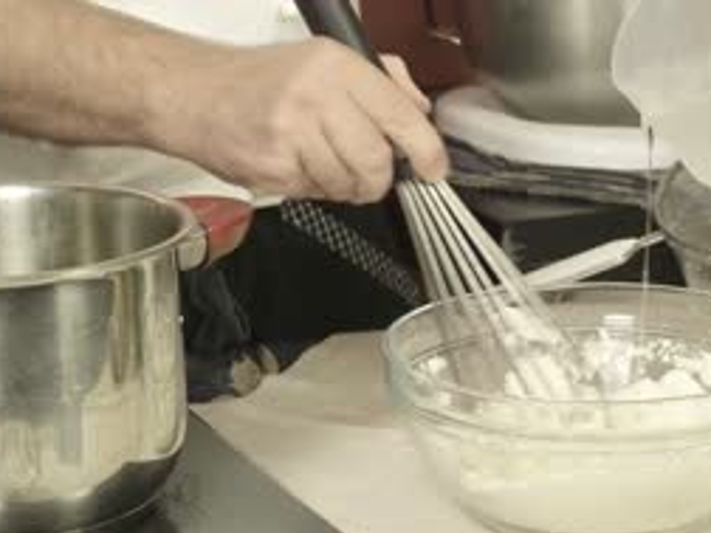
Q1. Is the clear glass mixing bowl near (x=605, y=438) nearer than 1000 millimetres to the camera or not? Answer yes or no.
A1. No

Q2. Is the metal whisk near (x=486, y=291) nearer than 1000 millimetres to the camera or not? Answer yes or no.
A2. No

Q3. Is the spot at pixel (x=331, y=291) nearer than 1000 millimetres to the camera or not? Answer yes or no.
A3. No

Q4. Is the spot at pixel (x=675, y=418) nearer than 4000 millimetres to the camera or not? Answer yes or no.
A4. Yes

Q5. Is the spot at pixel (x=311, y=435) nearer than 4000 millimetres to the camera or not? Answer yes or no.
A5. Yes

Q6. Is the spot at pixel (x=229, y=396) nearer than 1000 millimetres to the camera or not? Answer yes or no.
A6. No

